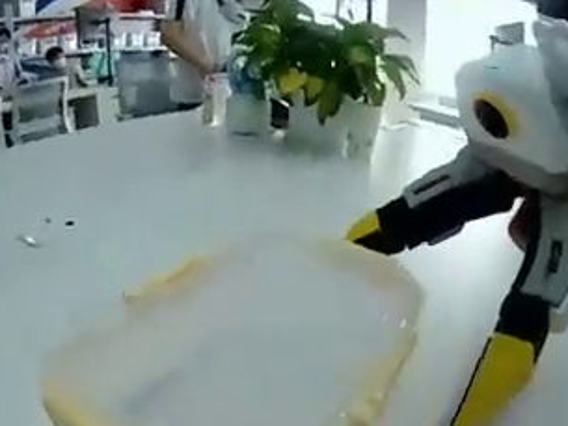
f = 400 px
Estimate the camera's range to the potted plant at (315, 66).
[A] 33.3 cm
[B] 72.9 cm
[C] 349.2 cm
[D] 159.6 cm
B

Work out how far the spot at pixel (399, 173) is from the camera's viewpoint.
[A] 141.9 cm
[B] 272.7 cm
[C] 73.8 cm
C

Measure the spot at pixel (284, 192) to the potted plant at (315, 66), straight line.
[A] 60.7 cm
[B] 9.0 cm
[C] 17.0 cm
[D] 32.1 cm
D

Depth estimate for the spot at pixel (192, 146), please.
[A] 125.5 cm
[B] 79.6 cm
B

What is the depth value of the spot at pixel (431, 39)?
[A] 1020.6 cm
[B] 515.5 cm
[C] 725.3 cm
B

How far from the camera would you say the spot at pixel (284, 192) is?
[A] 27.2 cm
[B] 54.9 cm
B

